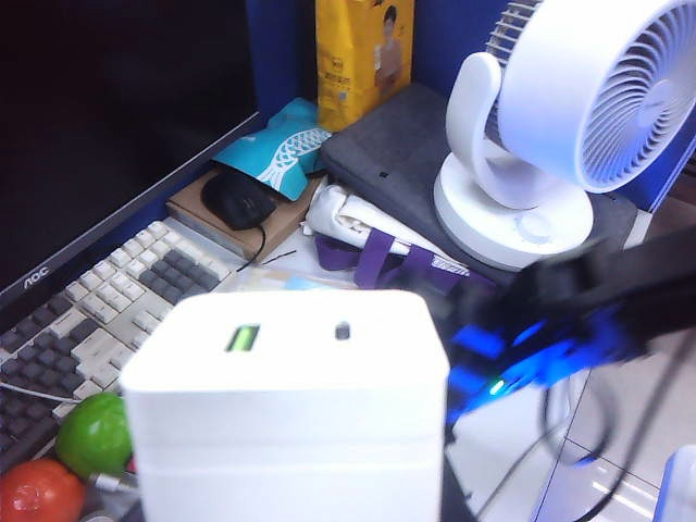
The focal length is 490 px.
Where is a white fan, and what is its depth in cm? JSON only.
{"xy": [581, 89], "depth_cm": 42.7}
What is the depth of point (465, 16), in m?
0.766
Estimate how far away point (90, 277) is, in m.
0.585
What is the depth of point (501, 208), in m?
0.618
